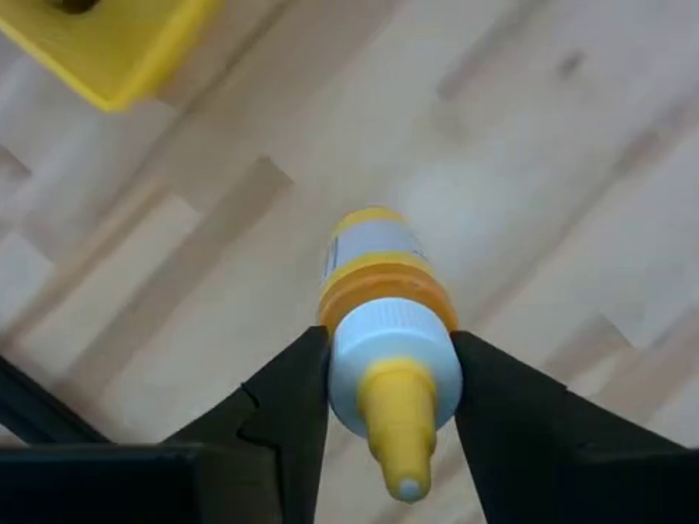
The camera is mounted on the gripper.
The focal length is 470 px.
What's the forward offset of the yellow slotted plastic bin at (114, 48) from the fingertips along the tool axis?
Answer: About 18 cm.
Side offset from my fingertips to the yellow slotted plastic bin?
Answer: 14 cm left, roughly.
